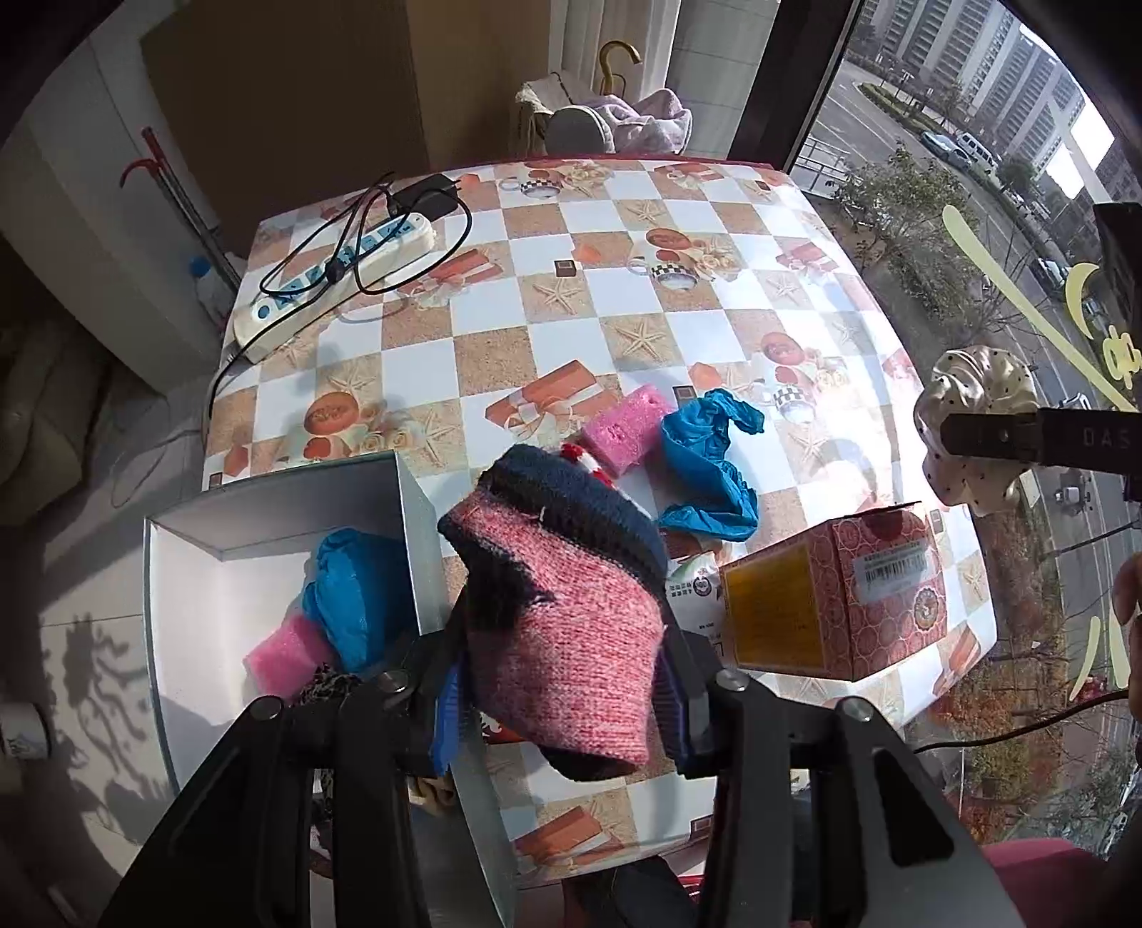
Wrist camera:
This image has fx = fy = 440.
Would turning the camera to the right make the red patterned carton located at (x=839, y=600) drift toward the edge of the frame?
No.
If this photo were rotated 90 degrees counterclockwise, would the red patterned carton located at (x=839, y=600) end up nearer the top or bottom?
Top.
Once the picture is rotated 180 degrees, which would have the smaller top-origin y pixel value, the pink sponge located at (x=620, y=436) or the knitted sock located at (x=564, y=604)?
The knitted sock.
